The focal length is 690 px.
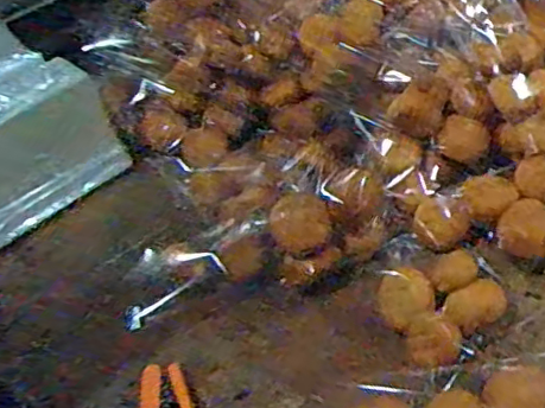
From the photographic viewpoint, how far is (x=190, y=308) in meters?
0.62

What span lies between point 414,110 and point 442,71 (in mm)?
47

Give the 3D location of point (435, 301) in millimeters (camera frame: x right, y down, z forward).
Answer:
(128, 78, 531)

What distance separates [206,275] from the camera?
613 mm

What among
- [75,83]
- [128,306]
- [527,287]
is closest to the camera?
[527,287]

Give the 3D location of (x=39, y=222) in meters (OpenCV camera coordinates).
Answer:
(-0.237, 0.018, 0.787)

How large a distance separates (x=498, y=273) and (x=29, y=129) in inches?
19.27

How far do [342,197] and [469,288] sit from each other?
0.14 meters

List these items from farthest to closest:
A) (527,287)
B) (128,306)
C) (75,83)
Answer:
1. (75,83)
2. (128,306)
3. (527,287)

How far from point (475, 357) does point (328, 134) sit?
28.6 cm

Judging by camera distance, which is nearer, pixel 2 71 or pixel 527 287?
pixel 527 287

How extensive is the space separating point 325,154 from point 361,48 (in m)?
0.12

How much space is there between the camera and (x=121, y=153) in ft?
2.61

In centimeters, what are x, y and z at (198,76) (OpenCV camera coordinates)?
(-7.6, -13.9, 77.4)

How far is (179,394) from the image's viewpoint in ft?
1.82

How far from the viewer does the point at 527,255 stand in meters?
0.53

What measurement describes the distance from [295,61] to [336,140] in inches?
5.49

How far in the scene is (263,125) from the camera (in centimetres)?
78.6

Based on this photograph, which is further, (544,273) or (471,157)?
(471,157)

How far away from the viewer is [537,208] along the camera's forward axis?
1.791 ft

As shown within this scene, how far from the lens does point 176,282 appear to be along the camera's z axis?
0.61m

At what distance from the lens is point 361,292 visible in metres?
0.58

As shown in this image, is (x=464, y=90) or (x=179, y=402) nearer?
(x=179, y=402)
